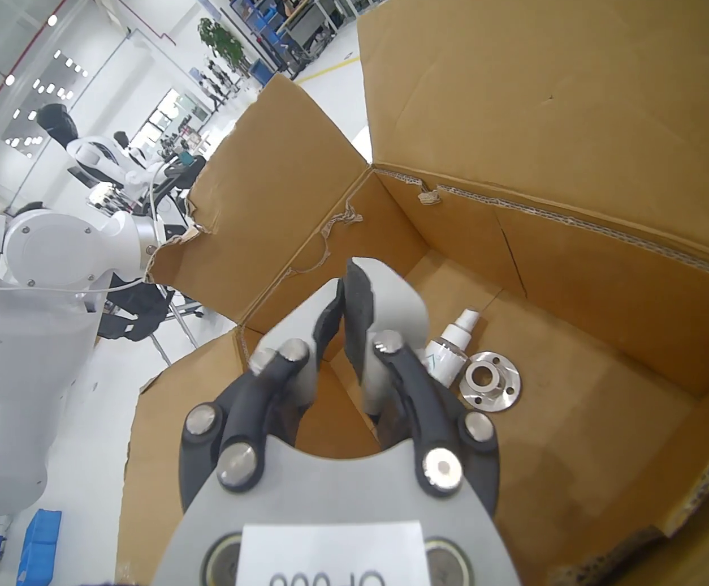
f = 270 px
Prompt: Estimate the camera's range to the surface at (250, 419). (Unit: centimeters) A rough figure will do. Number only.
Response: 7

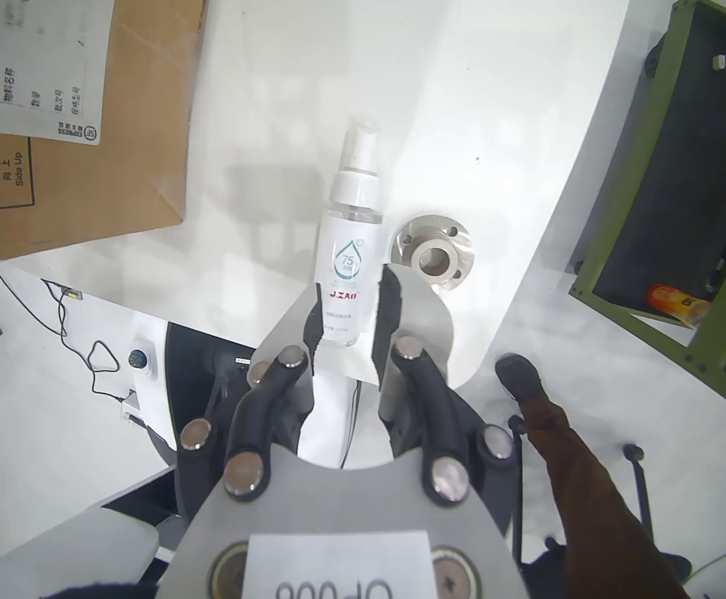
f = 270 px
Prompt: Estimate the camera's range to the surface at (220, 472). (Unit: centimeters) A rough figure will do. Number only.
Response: 7

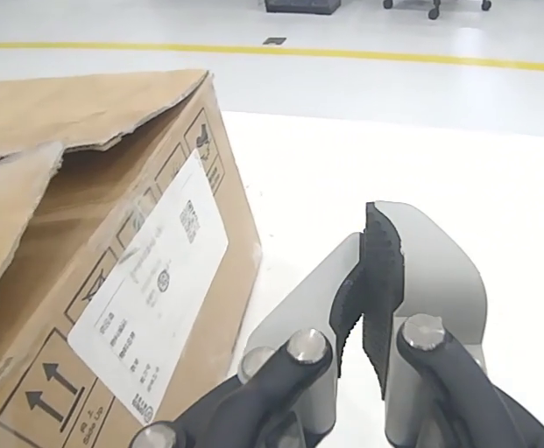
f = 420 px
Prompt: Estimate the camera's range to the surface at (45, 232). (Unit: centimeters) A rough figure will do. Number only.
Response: 19

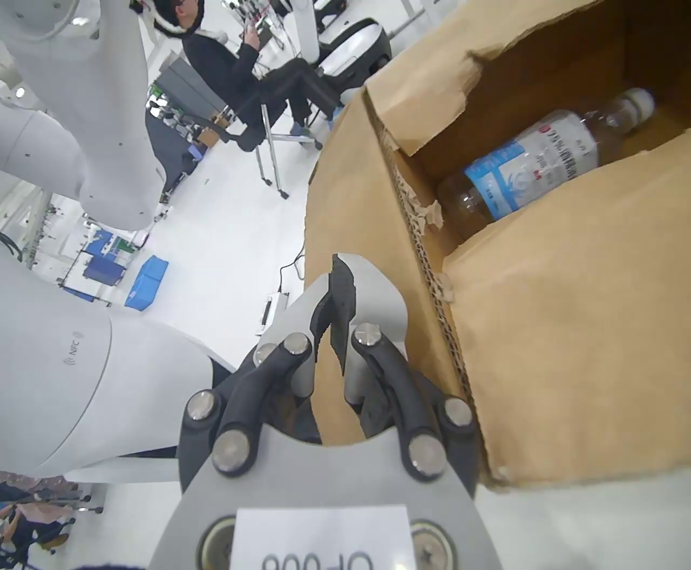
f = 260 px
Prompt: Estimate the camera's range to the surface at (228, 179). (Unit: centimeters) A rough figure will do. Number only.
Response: 330

